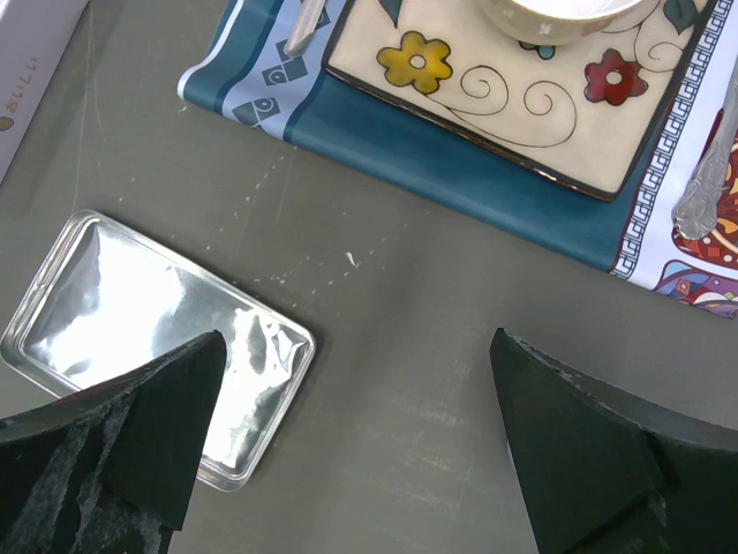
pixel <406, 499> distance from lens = 30 centimetres
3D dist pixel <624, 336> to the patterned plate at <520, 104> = 17 centimetres
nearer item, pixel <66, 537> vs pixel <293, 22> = pixel <66, 537>
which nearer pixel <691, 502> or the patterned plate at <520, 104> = pixel <691, 502>
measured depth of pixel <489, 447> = 30 centimetres
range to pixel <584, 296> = 30 centimetres
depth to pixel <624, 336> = 30 centimetres
